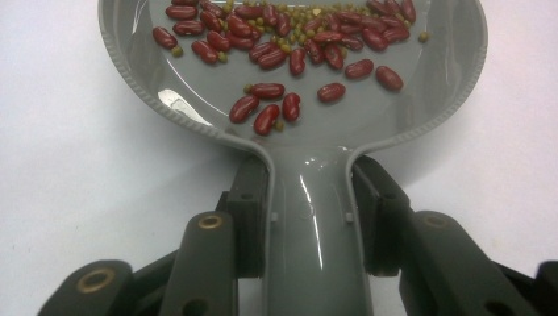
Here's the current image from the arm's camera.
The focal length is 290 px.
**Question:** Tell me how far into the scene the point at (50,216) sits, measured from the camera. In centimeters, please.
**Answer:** 11.7 centimeters

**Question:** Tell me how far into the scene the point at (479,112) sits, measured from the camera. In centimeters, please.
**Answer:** 15.6 centimeters

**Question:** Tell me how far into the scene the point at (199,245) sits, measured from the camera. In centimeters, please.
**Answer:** 6.1 centimeters

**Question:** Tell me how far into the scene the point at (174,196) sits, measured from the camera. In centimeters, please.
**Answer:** 12.4 centimeters

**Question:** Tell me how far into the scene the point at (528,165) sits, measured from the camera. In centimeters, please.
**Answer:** 14.3 centimeters

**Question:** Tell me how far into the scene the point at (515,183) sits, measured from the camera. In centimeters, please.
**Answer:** 13.8 centimeters

